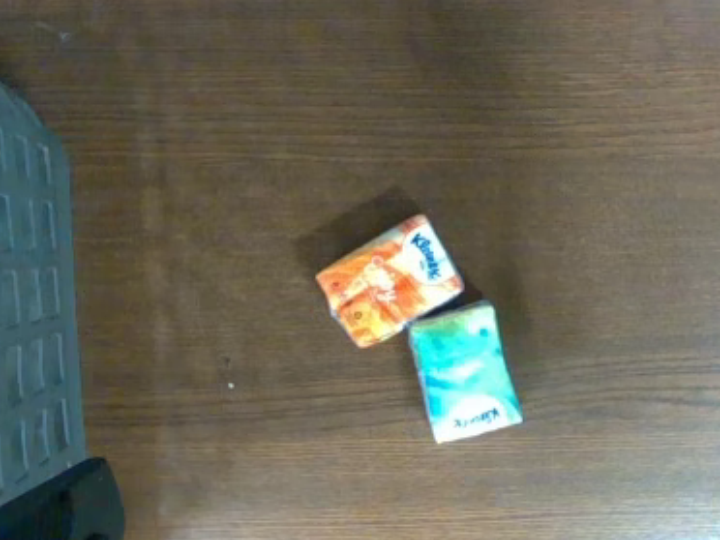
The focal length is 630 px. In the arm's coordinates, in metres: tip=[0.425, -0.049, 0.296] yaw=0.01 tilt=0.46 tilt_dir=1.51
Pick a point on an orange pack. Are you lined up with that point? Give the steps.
Orange pack: pixel (391, 279)
Spot straight below the gripper: (418, 325)
Offset right in the picture ≈ -0.016 m
Offset up in the picture ≈ 0.027 m
Picture right, in the arm's axes = (cos(yaw), sin(yaw)) = (cos(0.01), sin(0.01)) = (1.000, 0.010)
Picture up, in the arm's axes = (-sin(yaw), cos(yaw)) = (-0.010, 1.000)
Move = offset right × picture right + offset up × picture up = -0.016 × (1.000, 0.010) + 0.027 × (-0.010, 1.000) = (-0.016, 0.027) m
New position = tip + move = (0.425, -0.049) + (-0.016, 0.027) = (0.409, -0.022) m
Distance to move = √((-0.016)² + 0.027²) = 0.031 m
Lined up (within 0.02 m)? 0.031 ≥ 0.02, so no
